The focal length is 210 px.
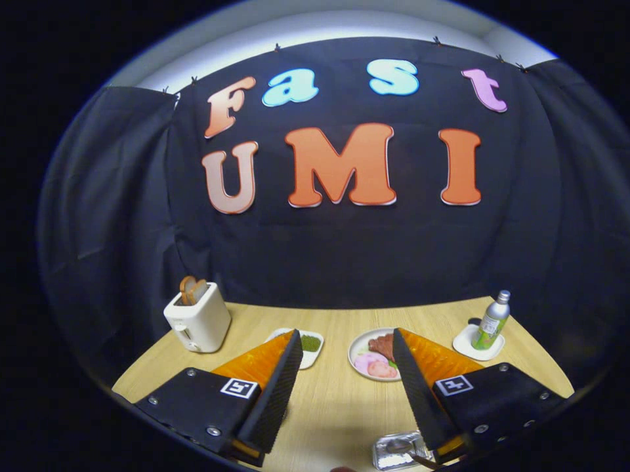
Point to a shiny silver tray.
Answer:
(386,459)

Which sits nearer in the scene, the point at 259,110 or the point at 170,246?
the point at 259,110

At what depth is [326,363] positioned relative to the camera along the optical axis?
17.26 inches

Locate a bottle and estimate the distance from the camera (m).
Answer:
(492, 319), 0.314 m

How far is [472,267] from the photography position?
634mm

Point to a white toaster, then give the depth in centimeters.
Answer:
[198,319], 44.8 centimeters

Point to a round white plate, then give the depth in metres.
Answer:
(361, 347), 0.474 metres

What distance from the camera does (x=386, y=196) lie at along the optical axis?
0.644 m

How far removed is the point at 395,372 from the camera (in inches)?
14.19

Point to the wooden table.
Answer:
(335, 407)

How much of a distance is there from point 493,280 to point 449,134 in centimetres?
66.9

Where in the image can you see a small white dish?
(308, 359)

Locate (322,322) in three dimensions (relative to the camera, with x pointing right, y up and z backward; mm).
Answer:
(16, -314, -635)

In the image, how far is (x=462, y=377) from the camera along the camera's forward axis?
52 millimetres

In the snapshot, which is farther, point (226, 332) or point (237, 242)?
point (237, 242)

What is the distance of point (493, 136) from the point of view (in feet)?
1.545

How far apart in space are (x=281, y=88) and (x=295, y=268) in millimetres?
801

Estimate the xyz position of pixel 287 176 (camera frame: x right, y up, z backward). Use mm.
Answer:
(-97, 231, -706)

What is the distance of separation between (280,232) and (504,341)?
842 mm

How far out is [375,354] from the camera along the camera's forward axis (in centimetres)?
42.7

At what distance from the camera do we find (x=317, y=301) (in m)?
0.830

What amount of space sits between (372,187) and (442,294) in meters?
0.537

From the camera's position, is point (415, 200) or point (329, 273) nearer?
point (415, 200)
